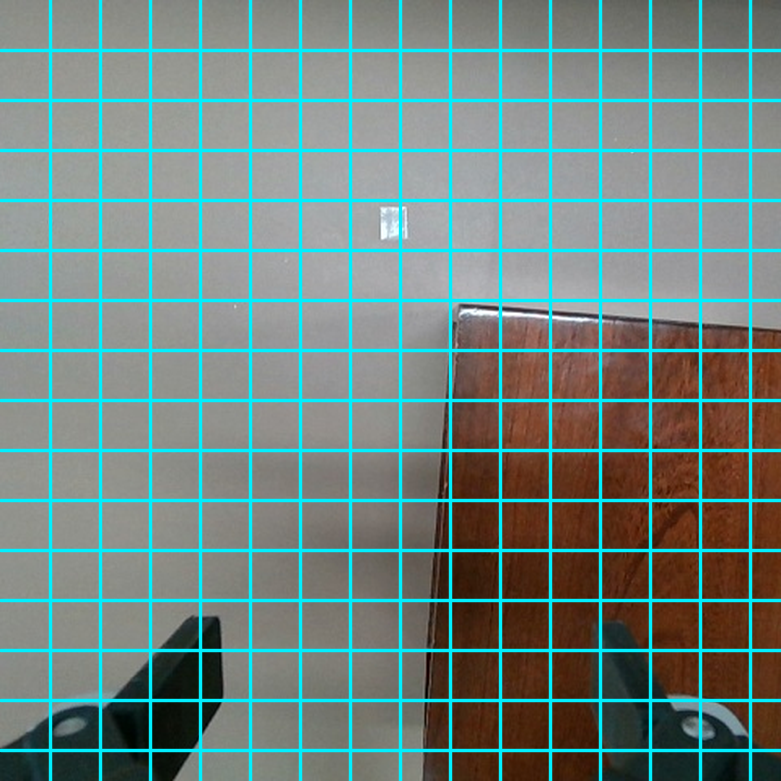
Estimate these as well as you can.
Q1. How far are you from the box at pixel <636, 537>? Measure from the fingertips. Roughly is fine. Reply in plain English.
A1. Right now, the box at pixel <636, 537> is 28 centimetres from the gripper tips.

